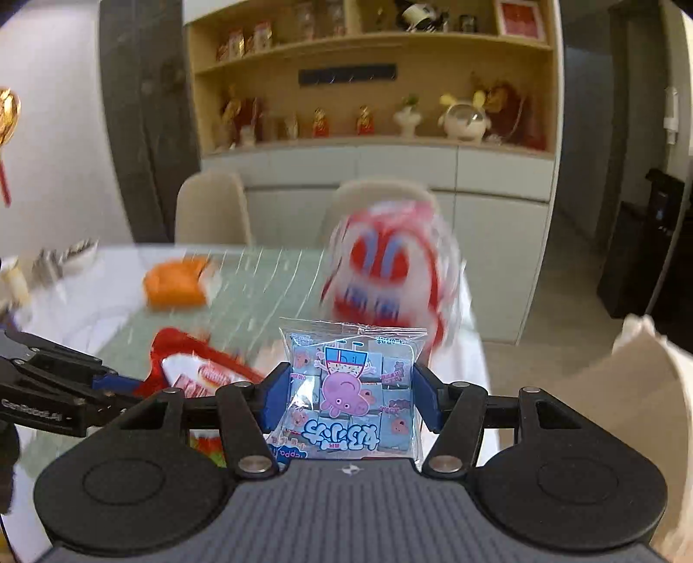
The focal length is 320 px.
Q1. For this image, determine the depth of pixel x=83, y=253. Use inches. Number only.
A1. 33.8

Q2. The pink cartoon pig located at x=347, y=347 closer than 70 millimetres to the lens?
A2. Nope.

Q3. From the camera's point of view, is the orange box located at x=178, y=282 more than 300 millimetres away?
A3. Yep.

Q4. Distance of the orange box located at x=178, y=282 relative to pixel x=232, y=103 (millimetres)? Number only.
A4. 1364

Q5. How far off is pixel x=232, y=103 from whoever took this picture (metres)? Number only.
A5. 1.468

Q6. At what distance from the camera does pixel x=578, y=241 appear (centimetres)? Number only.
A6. 251.9

